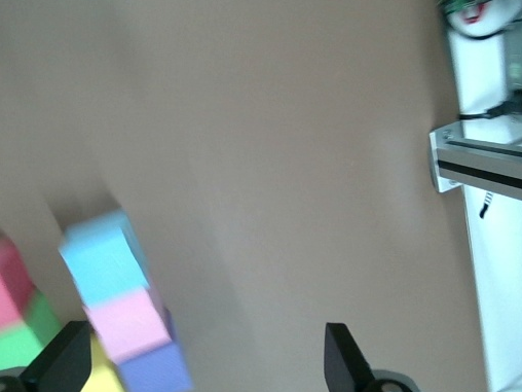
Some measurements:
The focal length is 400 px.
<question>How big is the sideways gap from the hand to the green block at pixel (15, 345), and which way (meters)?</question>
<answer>left 0.188 meters</answer>
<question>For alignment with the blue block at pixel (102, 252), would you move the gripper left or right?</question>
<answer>left</answer>
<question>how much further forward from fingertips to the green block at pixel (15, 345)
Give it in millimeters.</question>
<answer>~189 millimeters</answer>
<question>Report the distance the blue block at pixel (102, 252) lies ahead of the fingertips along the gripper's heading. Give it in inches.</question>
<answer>~7.4 inches</answer>
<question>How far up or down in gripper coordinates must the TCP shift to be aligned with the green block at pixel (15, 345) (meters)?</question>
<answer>down 0.092 meters</answer>
